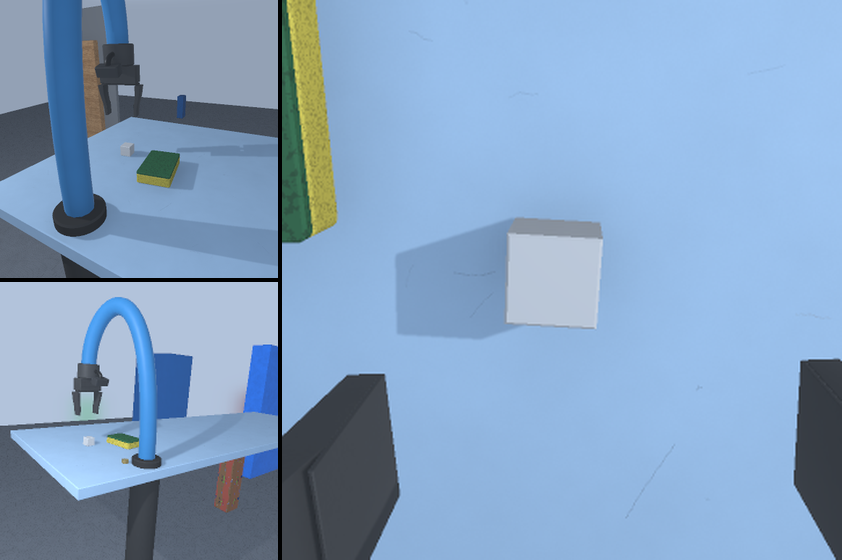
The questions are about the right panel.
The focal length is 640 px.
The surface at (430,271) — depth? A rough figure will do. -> ~222 millimeters.
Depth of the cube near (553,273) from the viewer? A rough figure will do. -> ~192 millimeters.
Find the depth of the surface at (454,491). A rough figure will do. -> ~245 millimeters.
